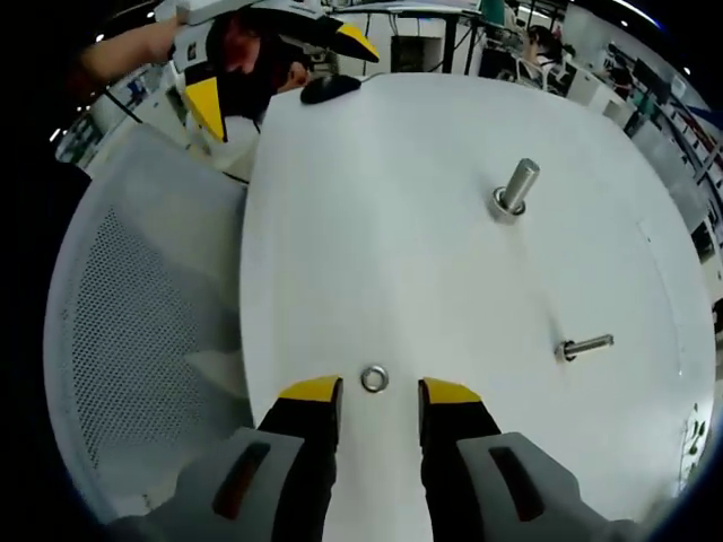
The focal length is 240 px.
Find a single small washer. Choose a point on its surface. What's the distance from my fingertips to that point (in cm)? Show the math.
Where the fingertips would meet: pixel (376, 387), depth ≈ 12.5 cm
Single small washer: pixel (375, 378), depth ≈ 15.2 cm
Forward = object depth - fingertip depth = 15.2 - 12.5 = 2.7 cm
Right of the fingertips ≈ 0.0 cm
Down from the fingertips ≈ 0.6 cm
Distance = sqrt(forward^2 + right^2 + down^2) = sqrt(2.7^2 + 0.0^2 + 0.6^2) = 2.8 cm
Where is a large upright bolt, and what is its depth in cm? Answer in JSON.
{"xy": [514, 188], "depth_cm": 16.4}
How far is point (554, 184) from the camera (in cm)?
21.6
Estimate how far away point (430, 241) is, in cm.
19.1
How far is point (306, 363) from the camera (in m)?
0.16
